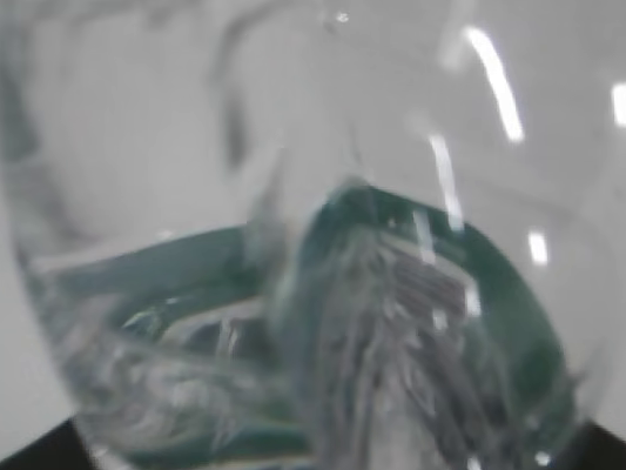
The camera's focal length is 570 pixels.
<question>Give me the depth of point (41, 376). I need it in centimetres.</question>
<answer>30.9 cm</answer>
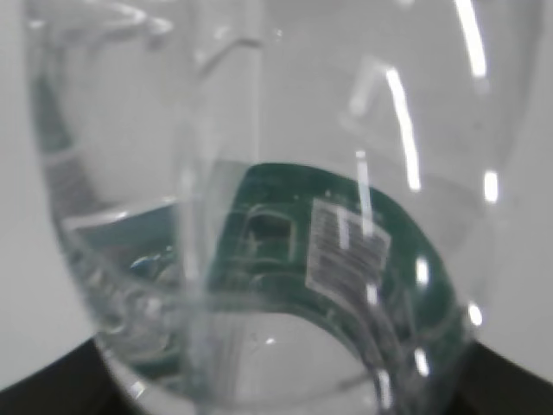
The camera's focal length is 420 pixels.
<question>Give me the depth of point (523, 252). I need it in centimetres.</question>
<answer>30.4 cm</answer>
